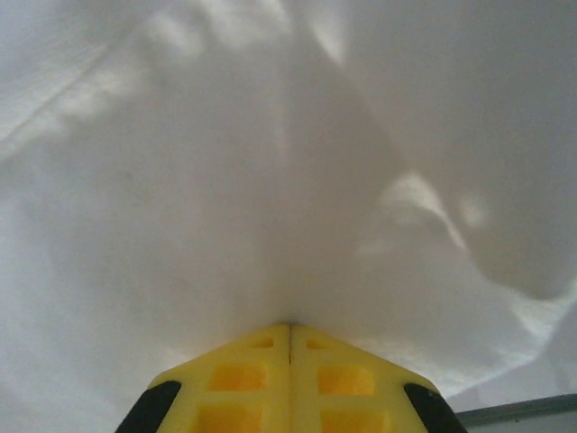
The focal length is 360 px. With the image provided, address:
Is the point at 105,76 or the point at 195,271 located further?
the point at 195,271

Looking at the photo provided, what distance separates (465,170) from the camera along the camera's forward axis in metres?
0.072

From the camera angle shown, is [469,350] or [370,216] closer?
[370,216]

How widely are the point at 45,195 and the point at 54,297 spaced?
32 millimetres

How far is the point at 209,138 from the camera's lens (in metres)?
0.070

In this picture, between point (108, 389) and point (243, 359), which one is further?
point (108, 389)

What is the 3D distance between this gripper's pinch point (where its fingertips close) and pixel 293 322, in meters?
0.005

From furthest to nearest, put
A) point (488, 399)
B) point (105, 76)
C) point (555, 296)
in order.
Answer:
point (488, 399) → point (555, 296) → point (105, 76)

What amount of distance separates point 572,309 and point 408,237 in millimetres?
50

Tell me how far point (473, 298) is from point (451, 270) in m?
0.012

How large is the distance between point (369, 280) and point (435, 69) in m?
0.049

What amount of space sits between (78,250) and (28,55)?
1.73 inches

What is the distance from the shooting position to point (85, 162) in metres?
0.074

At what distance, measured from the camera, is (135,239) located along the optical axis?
0.084m

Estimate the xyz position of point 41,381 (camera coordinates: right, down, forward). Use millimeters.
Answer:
(-77, 52, 110)

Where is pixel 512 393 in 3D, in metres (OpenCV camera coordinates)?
(0.069, 0.054, 0.108)

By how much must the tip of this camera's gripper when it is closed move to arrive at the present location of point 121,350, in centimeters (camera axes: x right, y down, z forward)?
(-5.1, 0.6, 1.1)

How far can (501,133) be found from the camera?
6.7 centimetres

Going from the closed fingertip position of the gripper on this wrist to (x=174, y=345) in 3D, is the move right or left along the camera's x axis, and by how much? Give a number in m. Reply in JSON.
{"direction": "left", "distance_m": 0.034}

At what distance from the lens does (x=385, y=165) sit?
7.2 centimetres

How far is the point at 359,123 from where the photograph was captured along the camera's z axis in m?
0.068

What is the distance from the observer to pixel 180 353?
0.104 metres

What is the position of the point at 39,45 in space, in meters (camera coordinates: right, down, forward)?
(-0.044, -0.030, 0.063)

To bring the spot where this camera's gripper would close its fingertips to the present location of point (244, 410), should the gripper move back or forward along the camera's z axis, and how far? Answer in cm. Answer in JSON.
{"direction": "back", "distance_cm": 3.4}

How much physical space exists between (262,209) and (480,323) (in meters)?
0.066

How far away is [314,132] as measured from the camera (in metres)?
0.069

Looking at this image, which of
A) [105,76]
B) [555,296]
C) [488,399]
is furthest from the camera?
[488,399]
